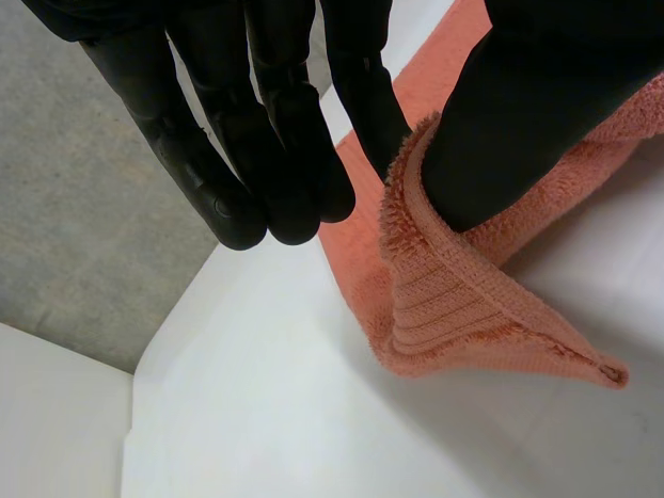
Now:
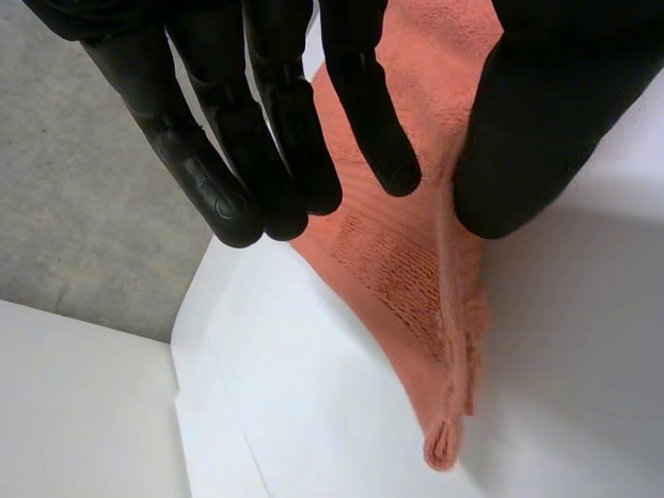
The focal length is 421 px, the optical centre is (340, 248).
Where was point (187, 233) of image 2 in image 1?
[168, 277]
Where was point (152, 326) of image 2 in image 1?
[120, 356]
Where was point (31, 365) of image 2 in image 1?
[3, 389]
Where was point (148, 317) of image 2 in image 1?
[119, 347]
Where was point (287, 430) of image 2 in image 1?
out of view
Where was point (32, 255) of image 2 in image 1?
[24, 280]
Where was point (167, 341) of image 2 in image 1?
[131, 373]
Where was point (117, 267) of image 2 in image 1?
[99, 299]
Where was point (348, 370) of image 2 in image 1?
[252, 471]
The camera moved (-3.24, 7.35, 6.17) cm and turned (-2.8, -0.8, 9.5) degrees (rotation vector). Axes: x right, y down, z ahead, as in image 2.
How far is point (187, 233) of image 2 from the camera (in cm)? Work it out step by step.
In image 1: (168, 277)
Lens distortion: small
Without the rotation = (168, 277) rotated by (2.8, 0.8, -9.5) degrees = (181, 284)
Disparity in y = 284 - 233 = 51 px
Pixels from centre = 284 - 248 = 36 px
Depth = (focal length × move down - pixels from centre × move ahead) / disparity = (421 × 7.35 - 36 × 6.17) / 51 = (3094.35 - 222.12) / 51 = 2872.23 / 51 = 56.3 cm
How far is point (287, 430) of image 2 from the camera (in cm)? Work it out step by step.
In image 1: out of view, so can't triangulate
Estimated depth ≈ 22.9 cm
